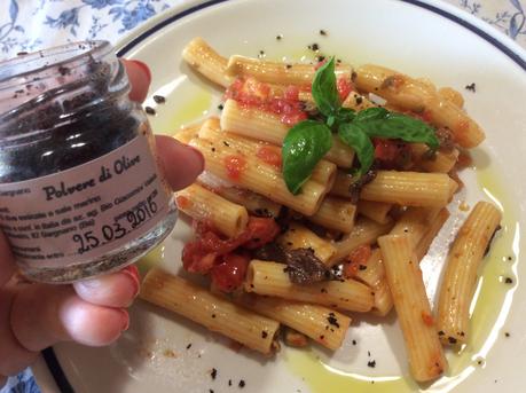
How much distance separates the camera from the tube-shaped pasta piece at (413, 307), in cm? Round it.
30 cm
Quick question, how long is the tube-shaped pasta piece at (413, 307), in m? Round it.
0.05 m
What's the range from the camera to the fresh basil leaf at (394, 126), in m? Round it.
0.31 m
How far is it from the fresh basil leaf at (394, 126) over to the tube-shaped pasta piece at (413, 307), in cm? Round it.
6 cm
